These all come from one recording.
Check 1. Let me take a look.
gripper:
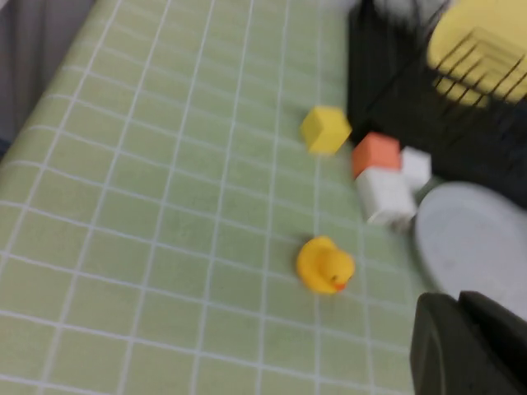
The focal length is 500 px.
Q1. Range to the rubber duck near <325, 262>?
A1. about 0.417 m

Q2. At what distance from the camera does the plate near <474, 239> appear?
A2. about 0.548 m

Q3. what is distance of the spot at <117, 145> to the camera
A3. about 0.445 m

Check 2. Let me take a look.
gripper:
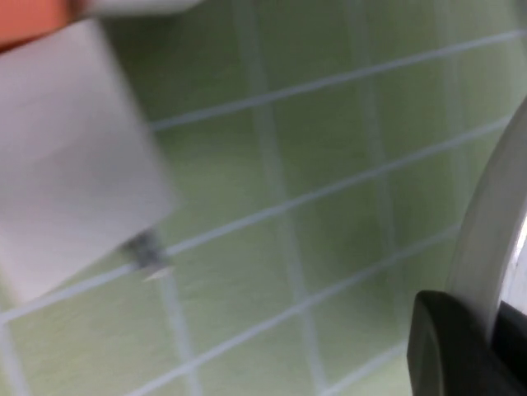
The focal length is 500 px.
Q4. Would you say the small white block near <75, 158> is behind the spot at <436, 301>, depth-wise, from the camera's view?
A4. yes

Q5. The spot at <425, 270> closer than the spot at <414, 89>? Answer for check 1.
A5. yes

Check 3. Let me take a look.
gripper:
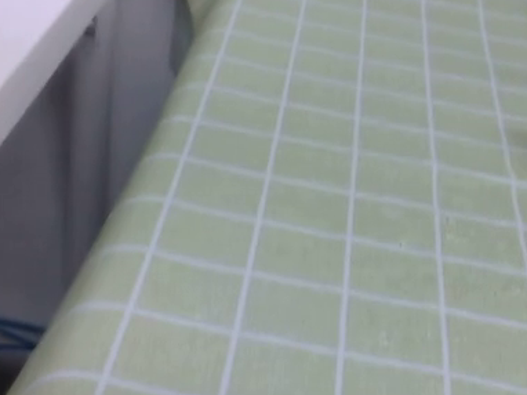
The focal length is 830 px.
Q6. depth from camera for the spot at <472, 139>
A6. about 0.542 m

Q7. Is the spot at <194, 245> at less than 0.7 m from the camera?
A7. yes

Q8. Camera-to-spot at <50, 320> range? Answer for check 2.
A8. about 0.151 m

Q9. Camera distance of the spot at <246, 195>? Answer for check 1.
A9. about 0.467 m

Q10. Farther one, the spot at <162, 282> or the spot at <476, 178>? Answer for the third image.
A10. the spot at <476, 178>

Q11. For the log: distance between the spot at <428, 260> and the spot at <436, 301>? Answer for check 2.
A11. about 0.134 m

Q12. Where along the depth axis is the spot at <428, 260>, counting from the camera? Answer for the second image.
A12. about 0.233 m

